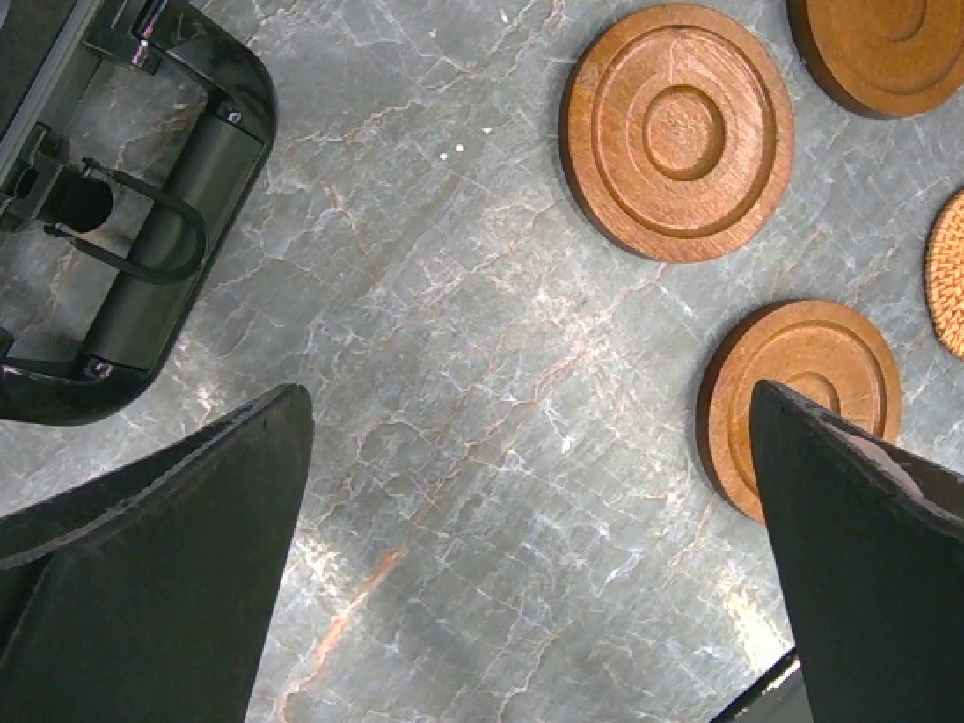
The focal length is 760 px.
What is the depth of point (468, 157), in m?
0.305
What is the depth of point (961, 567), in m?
0.076
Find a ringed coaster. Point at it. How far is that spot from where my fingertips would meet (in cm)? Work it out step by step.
Where the fingertips would meet: at (526, 398), depth ≈ 14.9 cm
Ringed coaster: at (676, 141), depth ≈ 32.9 cm
Forward = object depth − fingertip depth = 32.9 − 14.9 = 18.0 cm
Right of the fingertips ≈ 6.3 cm
Down from the fingertips ≈ -8.8 cm
Straight-line distance = √(forward² + right² + down²) = √(18.0² + 6.3² + (-8.8)²) = 21.0 cm
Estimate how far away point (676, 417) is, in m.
0.345
